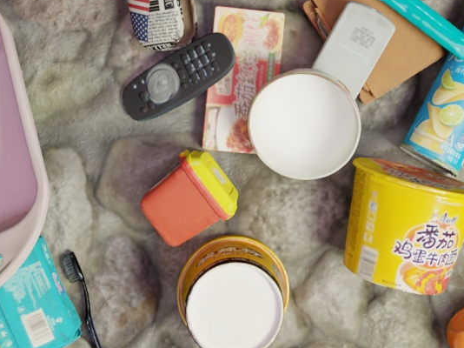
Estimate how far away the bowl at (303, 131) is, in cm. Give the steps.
Edges: (247, 125), (361, 125)
Real span across the line of sight: about 11.6 cm
Span in the image = 361 - 247 = 114 px
Focal length: about 800 px
Depth = focal length * real span / span in the image = 800 * 11.6 / 114 = 81.4 cm
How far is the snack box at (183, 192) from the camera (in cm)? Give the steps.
Edges: (152, 226), (224, 172)
Real span across the line of sight: about 9.1 cm
Span in the image = sqrt((224 - 152)^2 + (226 - 172)^2) = 90 px
Depth = focal length * real span / span in the image = 800 * 9.1 / 90 = 80.9 cm
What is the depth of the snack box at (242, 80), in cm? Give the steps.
Edges: (251, 9), (236, 152)
Real span across the line of sight: about 15.3 cm
Span in the image = sqrt((251 - 236)^2 + (152 - 9)^2) = 144 px
Depth = focal length * real span / span in the image = 800 * 15.3 / 144 = 85.0 cm
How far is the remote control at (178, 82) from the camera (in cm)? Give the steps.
Edges: (124, 110), (233, 47)
Real span across the line of sight: about 13.1 cm
Span in the image = sqrt((233 - 124)^2 + (110 - 47)^2) = 126 px
Depth = focal length * real span / span in the image = 800 * 13.1 / 126 = 83.2 cm
